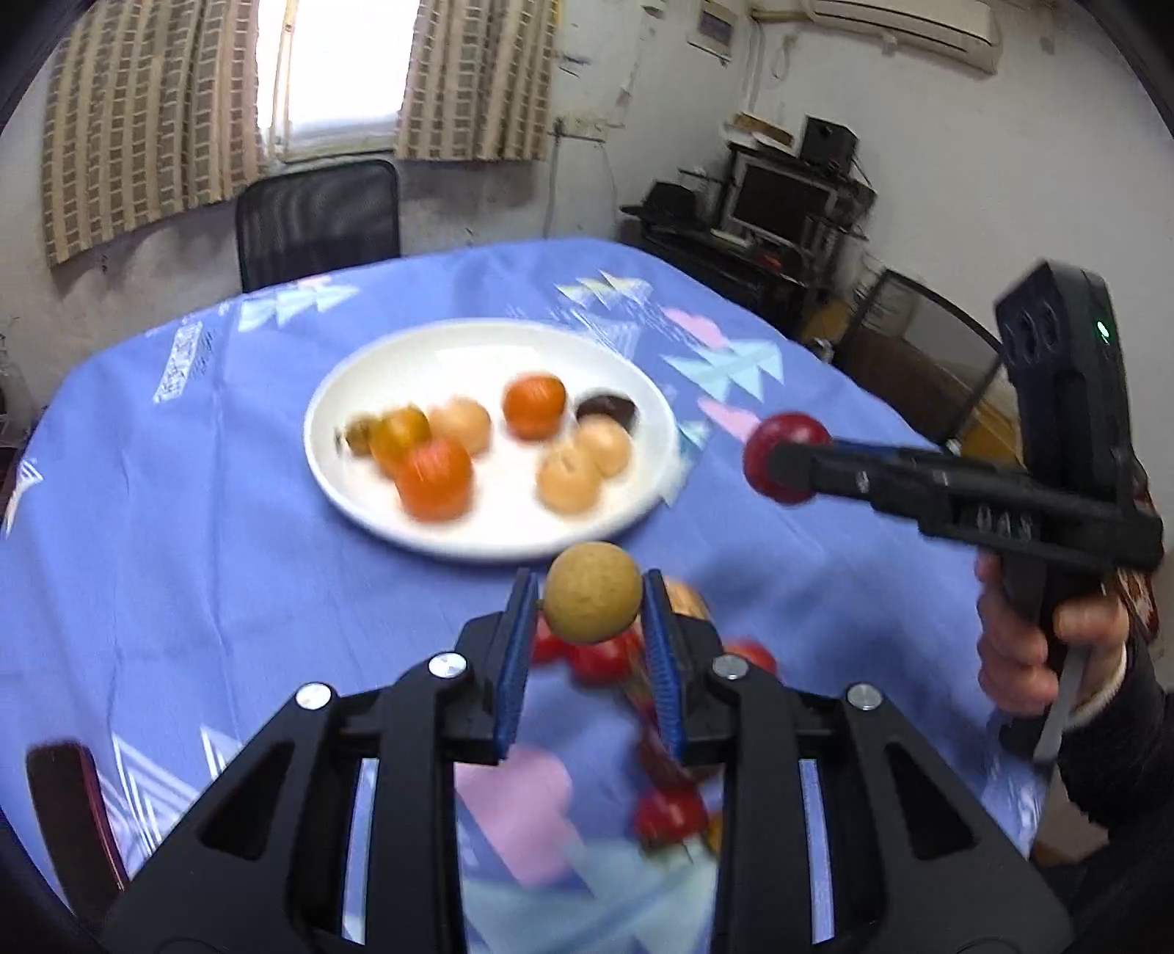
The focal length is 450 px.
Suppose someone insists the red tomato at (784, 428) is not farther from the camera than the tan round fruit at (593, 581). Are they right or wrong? wrong
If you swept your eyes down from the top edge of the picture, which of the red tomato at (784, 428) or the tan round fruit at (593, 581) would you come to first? the red tomato
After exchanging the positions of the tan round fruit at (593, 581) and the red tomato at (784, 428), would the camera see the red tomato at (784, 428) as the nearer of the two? yes
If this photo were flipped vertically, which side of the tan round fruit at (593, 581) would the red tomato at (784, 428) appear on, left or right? right
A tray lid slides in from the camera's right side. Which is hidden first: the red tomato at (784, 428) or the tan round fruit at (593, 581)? the red tomato
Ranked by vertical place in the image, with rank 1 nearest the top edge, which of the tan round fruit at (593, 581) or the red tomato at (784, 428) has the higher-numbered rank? the tan round fruit
